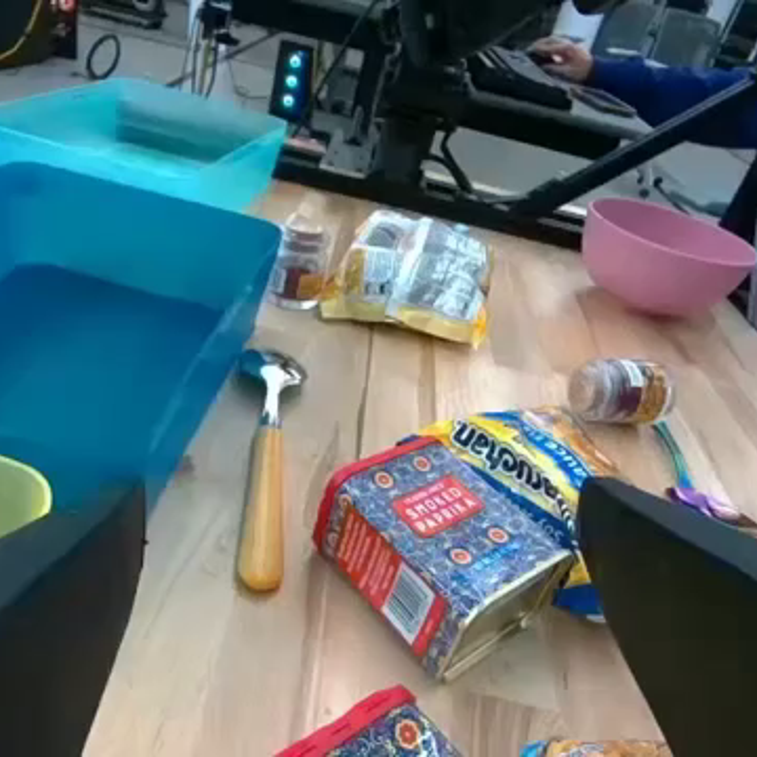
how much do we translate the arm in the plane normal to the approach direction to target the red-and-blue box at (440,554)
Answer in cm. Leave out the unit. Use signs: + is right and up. [3.9, -9.0]
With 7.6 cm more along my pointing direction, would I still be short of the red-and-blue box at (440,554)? Yes
